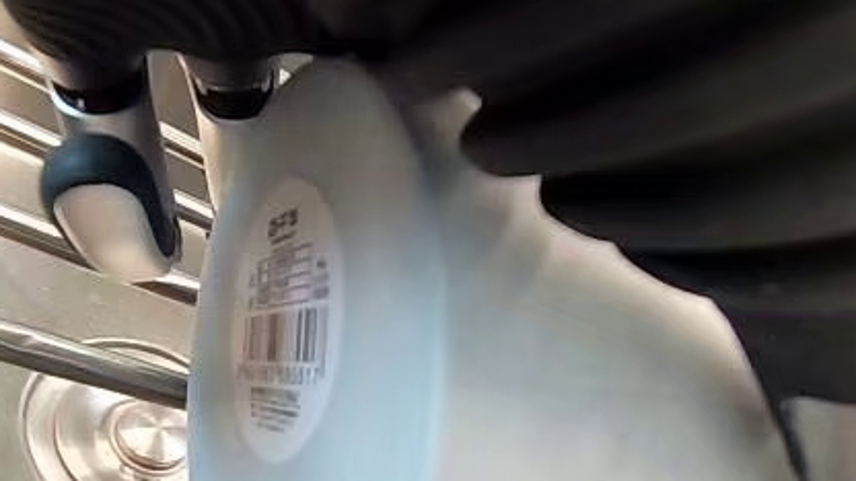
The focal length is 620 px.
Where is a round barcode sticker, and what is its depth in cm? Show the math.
Position in the image: (289, 270)
Endpoints: (276, 461), (298, 181)
Size in pixels = sqrt((298 - 276)^2 + (461 - 181)^2) = 281 px
Real size: about 4.3 cm
Distance from the camera = focal length * real size / size in pixels = 620 * 4.3 / 281 = 9.5 cm
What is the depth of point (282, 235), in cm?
10.0
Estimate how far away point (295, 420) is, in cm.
9.2
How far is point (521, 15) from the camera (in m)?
0.055
